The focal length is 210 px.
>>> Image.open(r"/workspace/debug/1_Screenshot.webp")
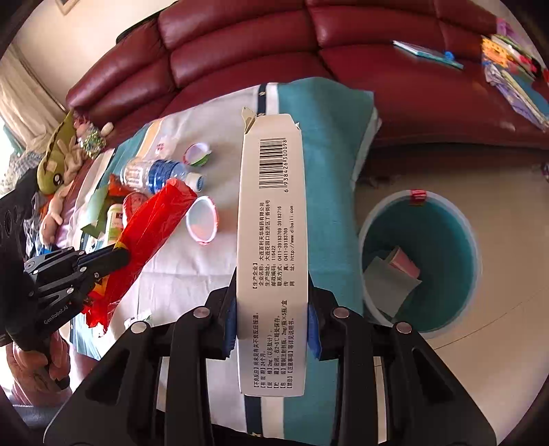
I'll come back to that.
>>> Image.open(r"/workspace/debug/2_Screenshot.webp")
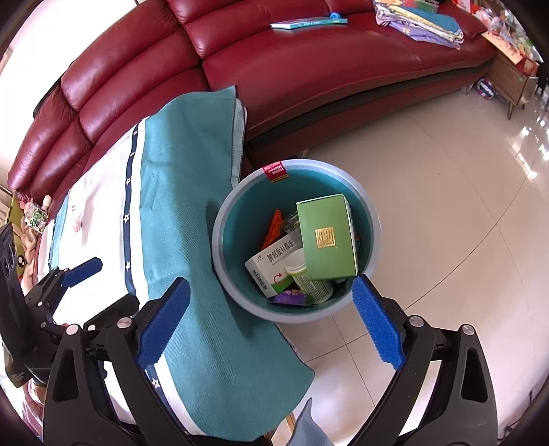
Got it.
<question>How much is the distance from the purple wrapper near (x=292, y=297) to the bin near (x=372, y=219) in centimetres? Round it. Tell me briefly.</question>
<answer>Somewhere around 16 cm.</answer>
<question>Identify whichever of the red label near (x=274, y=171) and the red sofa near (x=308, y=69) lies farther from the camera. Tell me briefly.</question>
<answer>The red sofa.</answer>
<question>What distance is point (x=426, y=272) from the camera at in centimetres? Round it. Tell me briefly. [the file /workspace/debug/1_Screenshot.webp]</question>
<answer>38 cm.</answer>
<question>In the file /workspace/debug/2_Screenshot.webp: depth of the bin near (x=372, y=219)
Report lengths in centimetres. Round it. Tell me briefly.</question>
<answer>About 25 cm.</answer>
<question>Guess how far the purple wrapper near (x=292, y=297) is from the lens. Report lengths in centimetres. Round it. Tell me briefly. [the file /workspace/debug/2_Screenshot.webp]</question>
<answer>Looks like 30 cm.</answer>
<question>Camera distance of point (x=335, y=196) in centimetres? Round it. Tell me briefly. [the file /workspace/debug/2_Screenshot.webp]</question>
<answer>Maybe 23 cm.</answer>
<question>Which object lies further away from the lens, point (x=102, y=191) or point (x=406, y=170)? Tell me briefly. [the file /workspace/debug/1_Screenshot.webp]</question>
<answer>It would be point (x=406, y=170).</answer>
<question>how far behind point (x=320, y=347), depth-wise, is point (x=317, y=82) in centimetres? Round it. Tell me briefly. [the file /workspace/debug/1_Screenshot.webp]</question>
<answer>Close to 35 cm.</answer>
